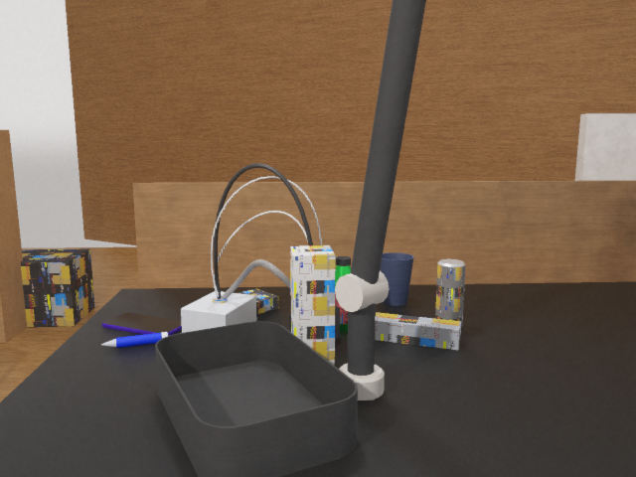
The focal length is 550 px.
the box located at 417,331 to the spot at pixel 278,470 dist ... 45.1 cm
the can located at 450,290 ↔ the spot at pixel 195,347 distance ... 49.1 cm
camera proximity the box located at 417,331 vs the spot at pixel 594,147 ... the box located at 417,331
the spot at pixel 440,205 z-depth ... 156.3 cm
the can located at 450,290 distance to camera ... 105.6 cm
